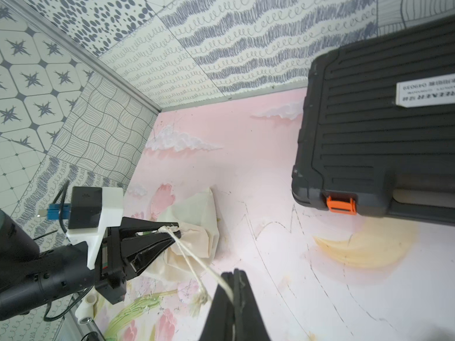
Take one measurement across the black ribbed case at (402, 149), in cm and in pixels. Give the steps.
True size ~ 26.8 cm
Opposite edges: (402, 30), (402, 218)
Apparent size = 218 - 30 = 188 px
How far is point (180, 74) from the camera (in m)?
0.623
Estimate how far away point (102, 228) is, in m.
0.203
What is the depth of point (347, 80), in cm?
32.4
